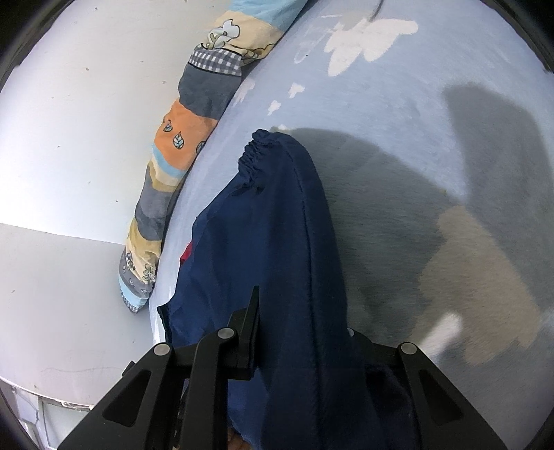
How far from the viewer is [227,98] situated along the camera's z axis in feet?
1.341

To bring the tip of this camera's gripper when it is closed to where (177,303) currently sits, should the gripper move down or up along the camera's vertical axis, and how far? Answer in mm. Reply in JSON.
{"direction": "down", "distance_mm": 99}

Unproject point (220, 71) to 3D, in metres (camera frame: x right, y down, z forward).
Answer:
(-0.130, -0.355, 0.345)

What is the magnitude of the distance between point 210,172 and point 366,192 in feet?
1.192

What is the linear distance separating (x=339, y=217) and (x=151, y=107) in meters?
1.046

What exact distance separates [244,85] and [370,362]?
1.649 feet

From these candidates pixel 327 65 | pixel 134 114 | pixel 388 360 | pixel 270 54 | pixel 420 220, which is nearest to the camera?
pixel 388 360

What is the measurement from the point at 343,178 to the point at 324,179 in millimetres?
19

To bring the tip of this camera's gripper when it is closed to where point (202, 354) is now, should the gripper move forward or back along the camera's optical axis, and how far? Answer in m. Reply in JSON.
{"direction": "back", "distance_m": 0.065}

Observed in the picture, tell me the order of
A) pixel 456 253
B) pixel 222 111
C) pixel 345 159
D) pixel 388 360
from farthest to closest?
1. pixel 222 111
2. pixel 345 159
3. pixel 456 253
4. pixel 388 360

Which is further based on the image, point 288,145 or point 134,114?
point 134,114

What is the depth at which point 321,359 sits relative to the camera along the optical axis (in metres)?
0.067

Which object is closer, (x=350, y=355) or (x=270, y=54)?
(x=350, y=355)

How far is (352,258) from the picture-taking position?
146mm

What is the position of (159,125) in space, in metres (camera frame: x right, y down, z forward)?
(-0.585, -0.543, 0.816)

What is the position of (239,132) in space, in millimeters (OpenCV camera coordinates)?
(-73, -186, 344)

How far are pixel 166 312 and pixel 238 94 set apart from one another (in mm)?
528

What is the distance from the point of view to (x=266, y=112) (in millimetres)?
281

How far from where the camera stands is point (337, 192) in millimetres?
165

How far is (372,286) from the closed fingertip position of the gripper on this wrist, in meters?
0.059

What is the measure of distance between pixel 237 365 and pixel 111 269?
4.693 feet

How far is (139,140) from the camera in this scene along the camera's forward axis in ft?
2.670

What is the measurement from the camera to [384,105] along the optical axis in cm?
13.5

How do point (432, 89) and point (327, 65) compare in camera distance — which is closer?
point (432, 89)

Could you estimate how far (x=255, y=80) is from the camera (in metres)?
0.342

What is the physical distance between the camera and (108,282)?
3.169 feet

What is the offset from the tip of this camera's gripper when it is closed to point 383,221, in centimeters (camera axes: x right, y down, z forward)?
(6.6, -4.7, 0.2)
